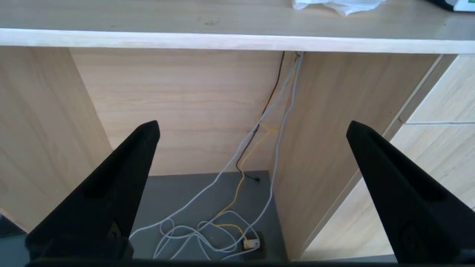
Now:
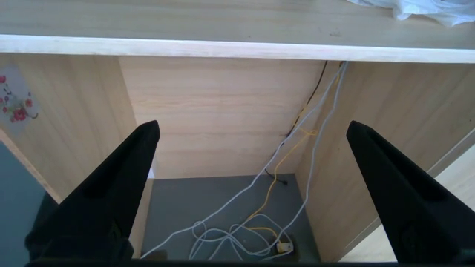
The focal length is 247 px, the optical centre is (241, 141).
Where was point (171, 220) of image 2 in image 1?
[140, 217]
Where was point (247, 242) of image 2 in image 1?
[214, 239]
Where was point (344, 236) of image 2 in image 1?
[304, 232]
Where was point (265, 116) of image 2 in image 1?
[229, 112]
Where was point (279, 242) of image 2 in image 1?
[245, 238]
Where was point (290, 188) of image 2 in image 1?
[262, 185]
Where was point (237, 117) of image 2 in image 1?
[201, 113]
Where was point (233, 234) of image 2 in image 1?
[200, 231]
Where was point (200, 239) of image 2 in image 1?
[166, 236]
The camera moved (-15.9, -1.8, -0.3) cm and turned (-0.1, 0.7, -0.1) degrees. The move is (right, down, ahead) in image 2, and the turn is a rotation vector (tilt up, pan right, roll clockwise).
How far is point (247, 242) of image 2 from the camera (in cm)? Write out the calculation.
Same point in image 1: (214, 239)
Lens distortion: small
Without the rotation = (214, 239) rotated by (0.1, -0.7, 0.1) degrees = (211, 239)
Shift in x = 211 − 247 = -36 px
Pixels from centre = 211 − 241 = -30 px
Depth = (focal length × move right − pixels from centre × move ahead) ÷ shift = (247 × (-15.9) − (-30) × (-0.3)) ÷ (-36) = (-3927.3 − 9) ÷ (-36) = -3936.3 ÷ (-36) = 109.3 cm
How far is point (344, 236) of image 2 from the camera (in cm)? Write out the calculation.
Same point in image 1: (304, 232)
Lens distortion: small
Without the rotation = (304, 232) rotated by (0.1, -0.7, 0.1) degrees = (301, 231)
Shift in x = 301 − 344 = -43 px
Pixels from centre = 301 − 241 = 60 px
Depth = (focal length × move right − pixels from centre × move ahead) ÷ shift = (247 × (-15.9) − 60 × (-0.3)) ÷ (-43) = (-3927.3 − (-18)) ÷ (-43) = -3909.3 ÷ (-43) = 90.9 cm
